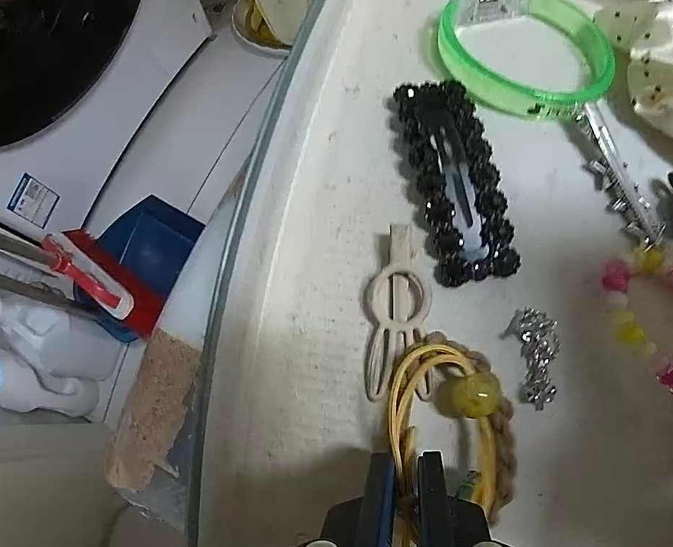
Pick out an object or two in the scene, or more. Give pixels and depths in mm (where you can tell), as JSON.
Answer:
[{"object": "yellow bead", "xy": [461, 397], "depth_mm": 122}, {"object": "beige clip", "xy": [397, 307], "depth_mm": 140}, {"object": "braided beige bracelet", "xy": [504, 436]}, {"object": "tray floor", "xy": [666, 329], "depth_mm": 129}, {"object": "white tray", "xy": [289, 264], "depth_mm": 150}, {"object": "silver chain", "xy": [537, 350]}]

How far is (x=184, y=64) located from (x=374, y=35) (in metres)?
0.916

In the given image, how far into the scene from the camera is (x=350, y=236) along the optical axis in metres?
0.150

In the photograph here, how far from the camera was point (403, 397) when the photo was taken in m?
0.129

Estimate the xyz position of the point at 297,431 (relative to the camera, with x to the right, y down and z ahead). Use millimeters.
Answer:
(-13, 50, 134)

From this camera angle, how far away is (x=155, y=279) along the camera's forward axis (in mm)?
775

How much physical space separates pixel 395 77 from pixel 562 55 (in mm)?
78

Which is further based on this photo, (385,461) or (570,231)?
(570,231)

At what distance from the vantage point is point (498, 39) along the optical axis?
0.557 feet

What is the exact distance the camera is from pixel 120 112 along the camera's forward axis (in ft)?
2.535

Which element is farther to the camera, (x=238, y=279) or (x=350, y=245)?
(x=350, y=245)

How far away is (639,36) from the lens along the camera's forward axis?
0.460 feet

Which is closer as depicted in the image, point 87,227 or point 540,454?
point 540,454

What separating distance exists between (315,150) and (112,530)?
84.2cm

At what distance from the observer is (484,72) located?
146 mm

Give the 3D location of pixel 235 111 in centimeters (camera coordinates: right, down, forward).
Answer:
(-21.9, -34.4, 87.4)

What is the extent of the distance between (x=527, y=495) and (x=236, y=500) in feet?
0.316

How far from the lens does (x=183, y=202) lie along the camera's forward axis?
82.4 cm
